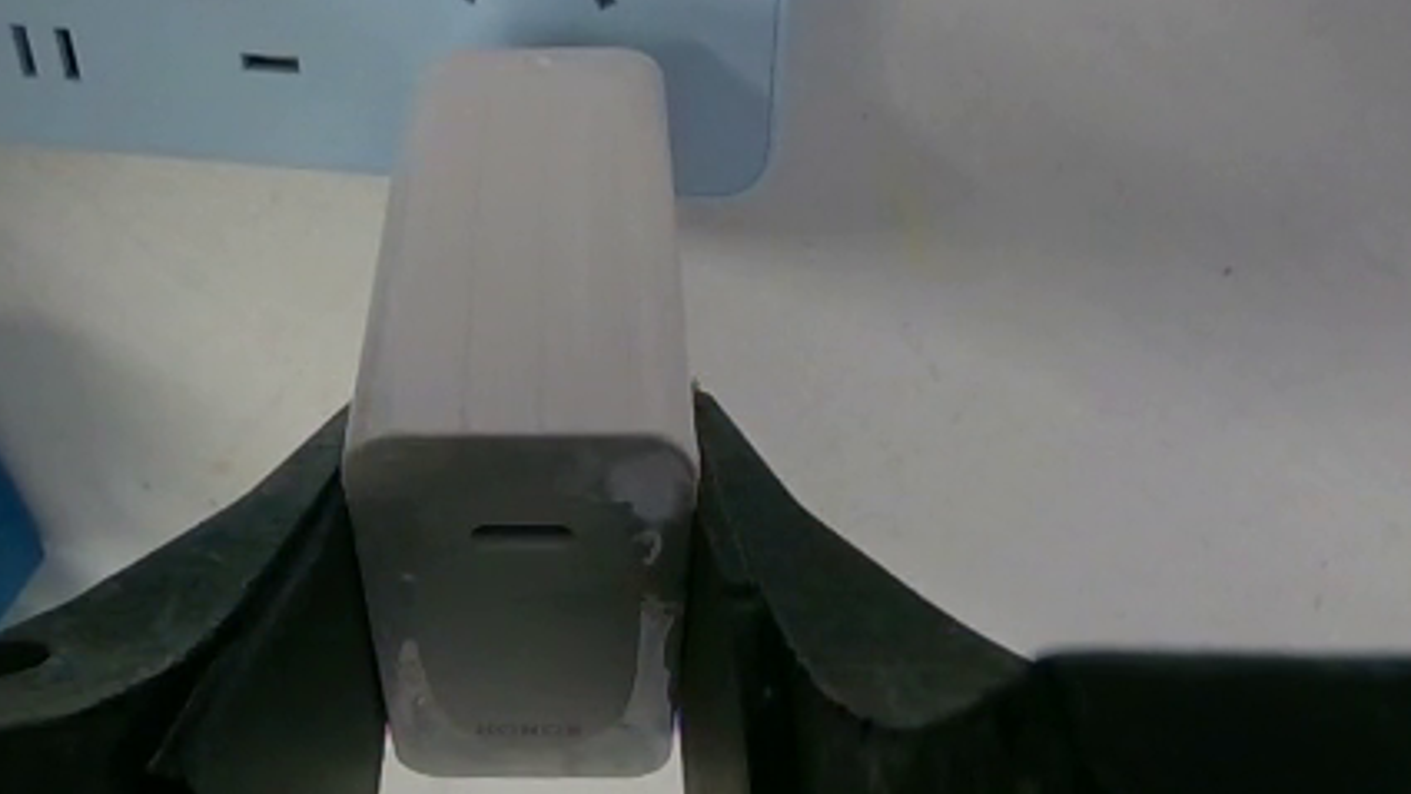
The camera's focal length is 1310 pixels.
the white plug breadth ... 0.027 meters
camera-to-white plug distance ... 0.101 meters
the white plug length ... 0.074 meters
